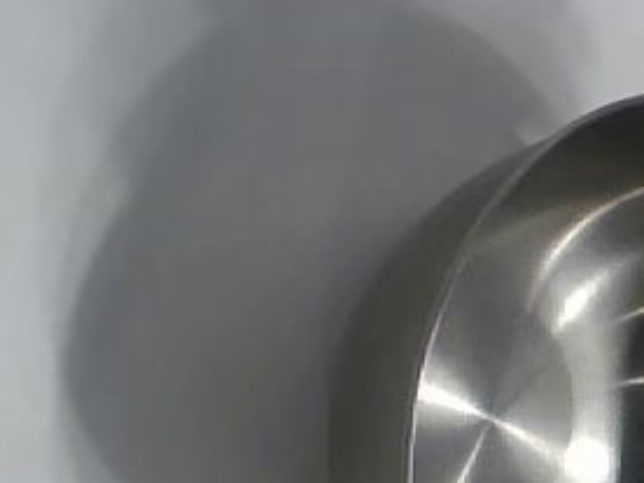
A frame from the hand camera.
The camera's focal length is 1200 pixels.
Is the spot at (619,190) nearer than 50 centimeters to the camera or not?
yes
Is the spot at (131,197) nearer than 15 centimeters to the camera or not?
no
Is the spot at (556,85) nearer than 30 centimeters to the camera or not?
no
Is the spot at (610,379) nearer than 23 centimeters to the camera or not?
no
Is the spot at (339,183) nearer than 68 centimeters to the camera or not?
yes
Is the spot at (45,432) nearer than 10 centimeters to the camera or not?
no
